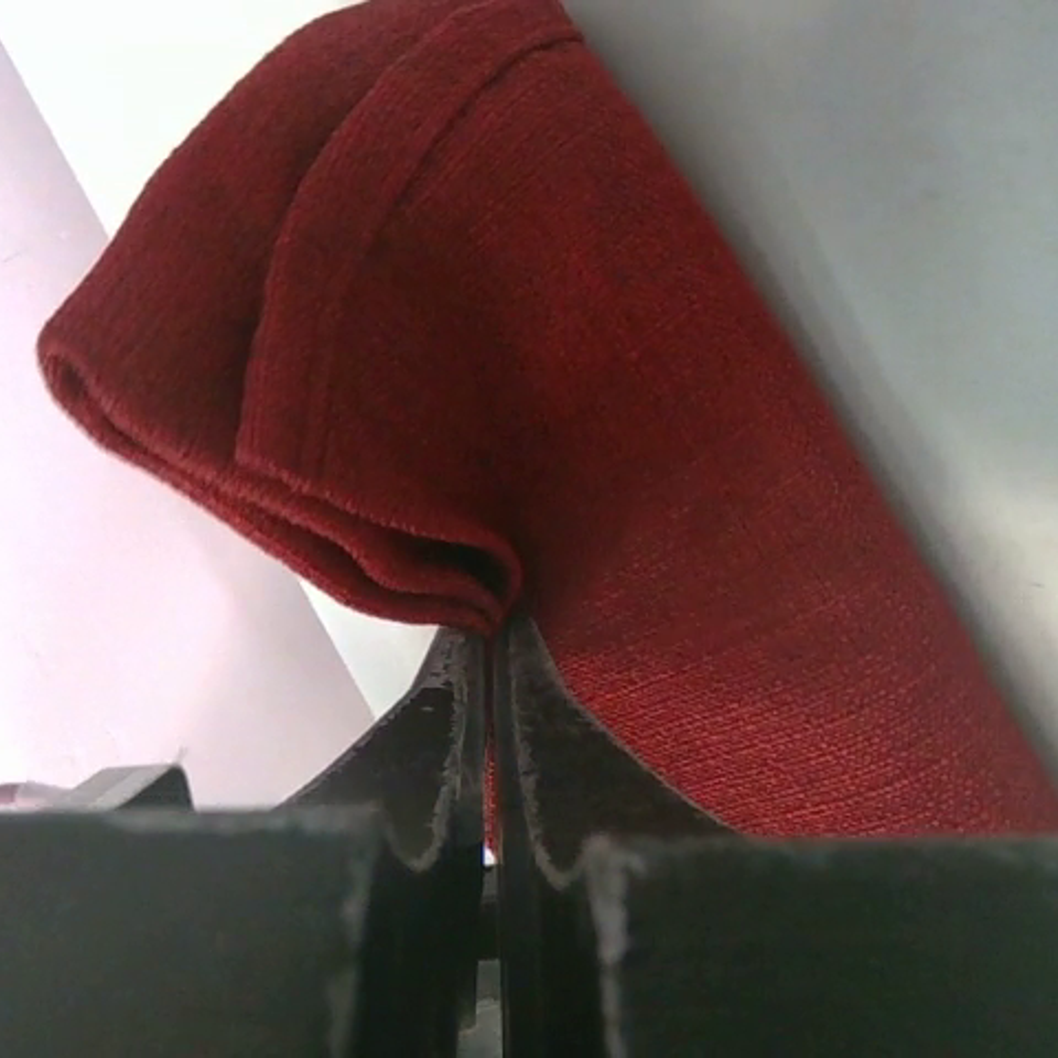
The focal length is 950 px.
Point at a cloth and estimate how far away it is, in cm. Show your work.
Pixel: (413, 331)
Edges: (192, 133), (973, 646)
Size in the image = √((973 - 192)² + (646 - 133)²) = 934 px
Real size ≈ 12.7 cm
Distance = focal length · real size / size in the image = 950 · 12.7 / 934 = 12.9 cm
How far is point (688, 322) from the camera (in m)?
0.133
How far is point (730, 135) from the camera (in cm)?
12.5
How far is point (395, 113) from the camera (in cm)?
12.1
